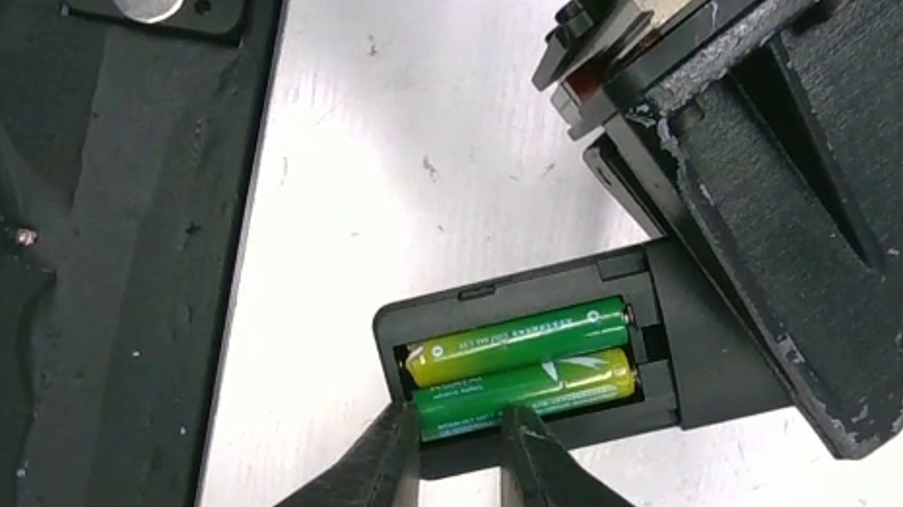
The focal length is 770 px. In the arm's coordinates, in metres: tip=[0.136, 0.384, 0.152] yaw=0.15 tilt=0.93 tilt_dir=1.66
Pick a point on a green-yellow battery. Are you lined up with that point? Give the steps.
Green-yellow battery: pixel (552, 387)
Spot straight below the gripper: (458, 423)
Gap right in the picture ≈ 0.017 m
Gap up in the picture ≈ 0.007 m
Picture right, in the arm's axes = (cos(yaw), sin(yaw)) = (cos(0.15), sin(0.15)) = (0.989, 0.149)
Picture up, in the arm's axes = (-sin(yaw), cos(yaw)) = (-0.149, 0.989)
Move = gap right × picture right + gap up × picture up = 0.017 × (0.989, 0.149) + 0.007 × (-0.149, 0.989) = (0.016, 0.009) m
Goal = tip + move = (0.136, 0.384) + (0.016, 0.009) = (0.152, 0.393) m
Length of the move = √(0.016² + 0.009²) = 0.018 m
Lined up (within 0.02 m)? 0.018 < 0.02, so yes
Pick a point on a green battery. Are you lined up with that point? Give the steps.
Green battery: pixel (583, 329)
Spot straight below the gripper: (458, 423)
Gap right in the picture ≈ 0.023 m
Gap up in the picture ≈ 0.018 m
Picture right, in the arm's axes = (cos(yaw), sin(yaw)) = (cos(0.15), sin(0.15)) = (0.989, 0.149)
Picture up, in the arm's axes = (-sin(yaw), cos(yaw)) = (-0.149, 0.989)
Move = gap right × picture right + gap up × picture up = 0.023 × (0.989, 0.149) + 0.018 × (-0.149, 0.989) = (0.020, 0.021) m
Goal = tip + move = (0.136, 0.384) + (0.020, 0.021) = (0.156, 0.405) m
Length of the move = √(0.020² + 0.021²) = 0.029 m
Lined up (within 0.02 m)? 0.029 ≥ 0.02, so no
